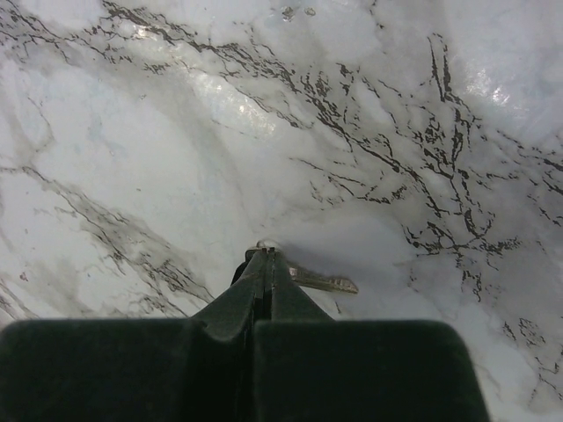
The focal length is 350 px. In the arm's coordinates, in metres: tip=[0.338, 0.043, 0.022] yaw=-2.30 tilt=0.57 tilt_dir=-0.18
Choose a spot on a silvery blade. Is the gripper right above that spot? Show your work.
Silvery blade: at (327, 281)
Where the gripper would land: (276, 248)
Error right in the image ≈ 0.024 m
Error up in the image ≈ -0.013 m
Image right, in the arm's axes = (cos(yaw), sin(yaw)) = (cos(-2.30), sin(-2.30)) = (-0.666, -0.746)
Image up, in the arm's axes = (-sin(yaw), cos(yaw)) = (0.746, -0.666)
Move = error right · image right + error up · image up = 0.024 · (-0.666, -0.746) + (-0.013) · (0.746, -0.666) = (-0.026, -0.009) m
Target = tip + move = (0.338, 0.043) + (-0.026, -0.009) = (0.312, 0.034) m
Distance to move = √((-0.026)² + (-0.009)²) = 0.028 m
Lined up (within 0.02 m)? 0.028 ≥ 0.02, so no
